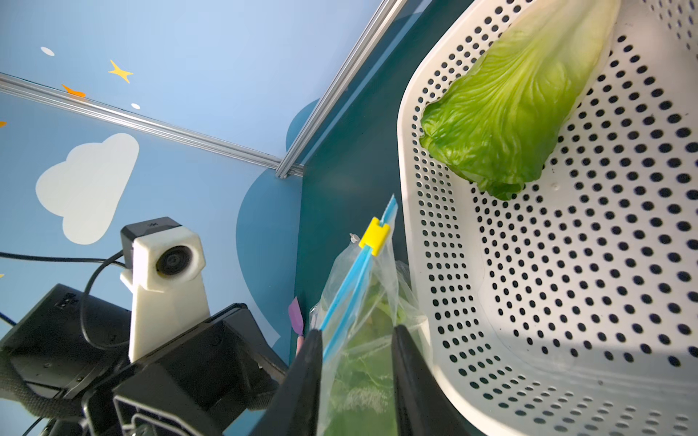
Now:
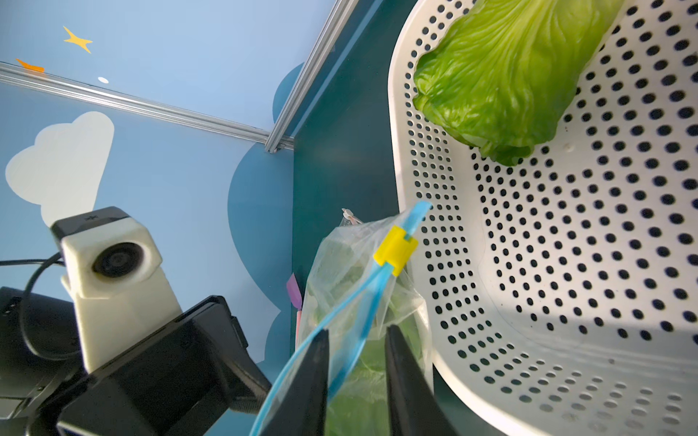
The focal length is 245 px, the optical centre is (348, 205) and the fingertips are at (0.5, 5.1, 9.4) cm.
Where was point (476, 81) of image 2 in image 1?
[473, 128]
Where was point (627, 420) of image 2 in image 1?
[611, 431]
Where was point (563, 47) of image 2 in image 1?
[543, 105]
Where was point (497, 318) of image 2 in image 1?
[496, 342]
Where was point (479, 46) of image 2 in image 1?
[475, 100]
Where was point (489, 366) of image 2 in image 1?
[488, 385]
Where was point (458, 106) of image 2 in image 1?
[458, 147]
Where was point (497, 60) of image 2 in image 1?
[490, 113]
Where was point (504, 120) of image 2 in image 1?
[497, 161]
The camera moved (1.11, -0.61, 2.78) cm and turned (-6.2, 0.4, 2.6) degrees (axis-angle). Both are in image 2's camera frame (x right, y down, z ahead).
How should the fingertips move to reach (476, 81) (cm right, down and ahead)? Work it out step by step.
Match in image 1: (473, 128)
Lens distortion: small, but non-square pixels can throw off triangulation
Estimated depth ≈ 17.4 cm
Right of the camera ≈ 9.1 cm
Down from the camera ≈ -8.2 cm
From the fingertips = (right, down, depth) - fingertips = (9.1, -8.2, 17.4) - (0.5, 5.1, 9.4) = (8.6, -13.3, 8.0) cm
Would closing now pinch that exact spot? no
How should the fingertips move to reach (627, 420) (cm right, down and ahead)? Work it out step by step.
Match in image 1: (611, 431)
Lens distortion: small
With the camera's turn undone = (611, 431) rotated by (6.2, -0.4, -2.6) degrees = (594, 374)
Disparity in y = 374 - 420 = -46 px
Pixels from centre = 374 - 205 = 169 px
Depth = (focal length × move down - pixels from centre × move ahead) / disparity = (245 × (-0.61) - 169 × 2.78) / (-46) = (-149.45 - 469.82) / (-46) = -619.27 / (-46) = 13.5 cm
Right of the camera ≈ 15.3 cm
Down from the camera ≈ 11.1 cm
From the fingertips = (right, down, depth) - fingertips = (15.3, 11.1, 13.5) - (0.5, 5.1, 9.4) = (14.8, 6.0, 4.1) cm
Would closing now pinch that exact spot? no
